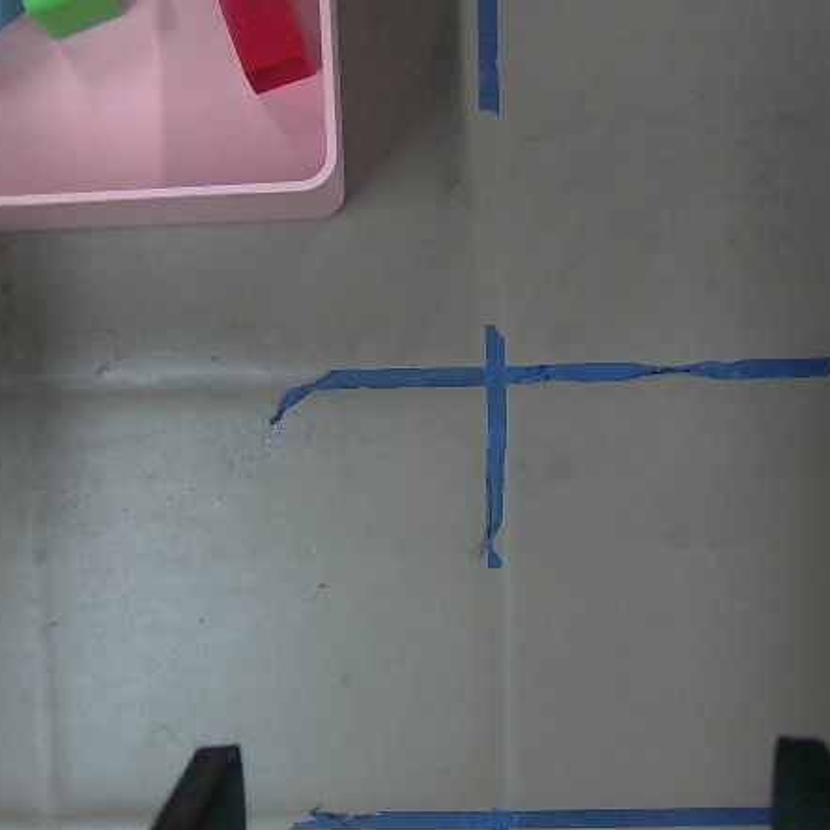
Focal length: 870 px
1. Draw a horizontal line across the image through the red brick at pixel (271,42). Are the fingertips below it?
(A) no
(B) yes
B
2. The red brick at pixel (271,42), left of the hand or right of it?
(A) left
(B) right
A
